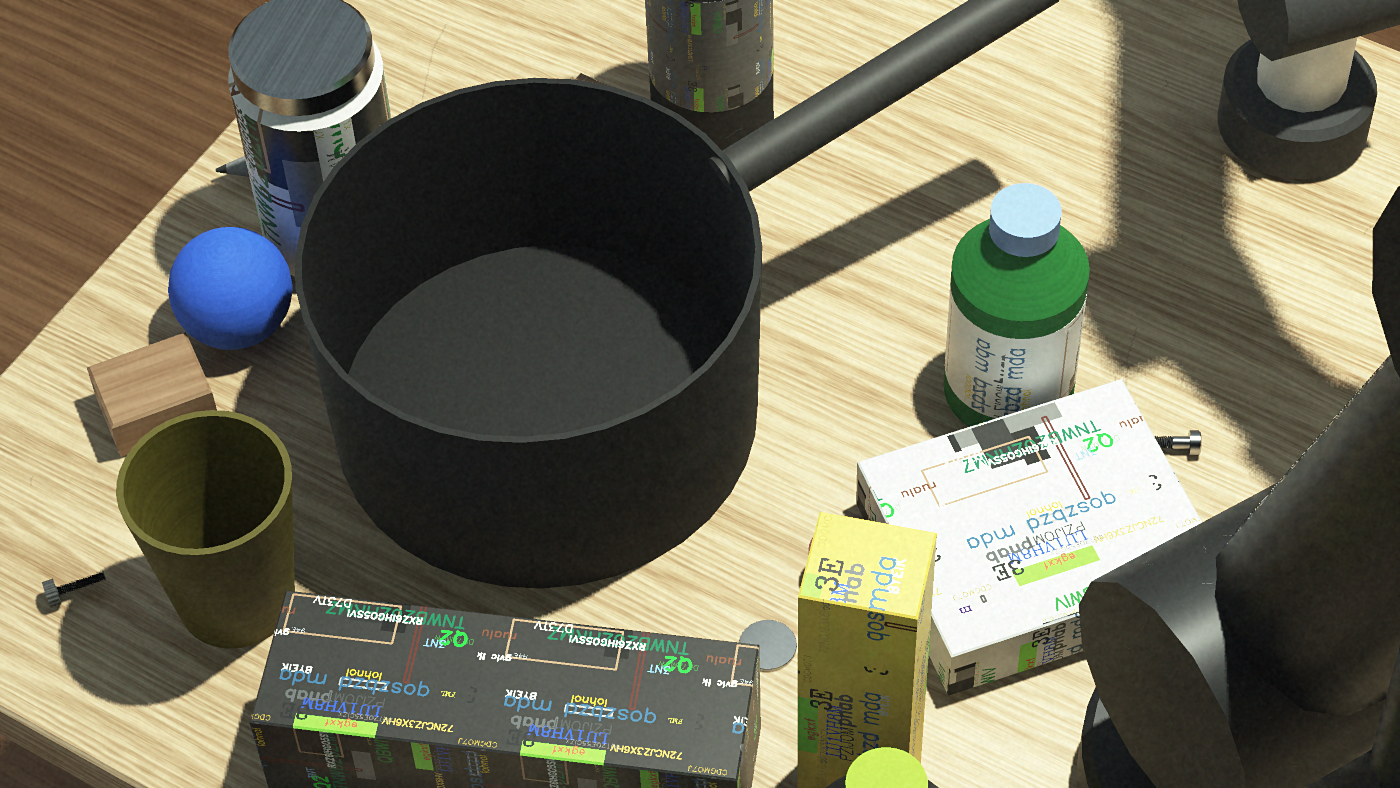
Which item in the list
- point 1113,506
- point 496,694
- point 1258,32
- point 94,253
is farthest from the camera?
point 94,253

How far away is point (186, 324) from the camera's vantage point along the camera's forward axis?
1365mm

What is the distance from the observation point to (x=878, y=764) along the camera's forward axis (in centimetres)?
109.2

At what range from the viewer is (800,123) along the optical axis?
4.290ft

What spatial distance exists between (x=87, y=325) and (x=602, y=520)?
0.291 metres

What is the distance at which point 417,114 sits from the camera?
4.354 feet

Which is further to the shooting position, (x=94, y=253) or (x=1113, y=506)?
(x=94, y=253)

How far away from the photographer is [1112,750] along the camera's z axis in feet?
3.991

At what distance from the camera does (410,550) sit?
1322mm

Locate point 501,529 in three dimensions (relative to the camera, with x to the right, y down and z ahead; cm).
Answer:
(-8.5, 5.8, 127.3)

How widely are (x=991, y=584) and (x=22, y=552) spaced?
1.410ft

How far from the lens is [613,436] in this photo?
48.29 inches

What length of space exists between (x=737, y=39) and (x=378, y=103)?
171 mm

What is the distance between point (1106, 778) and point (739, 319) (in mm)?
242

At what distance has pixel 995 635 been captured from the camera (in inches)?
49.31

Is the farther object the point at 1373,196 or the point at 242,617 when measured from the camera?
the point at 1373,196

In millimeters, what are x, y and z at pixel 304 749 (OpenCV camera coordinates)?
(-160, 144, 1207)
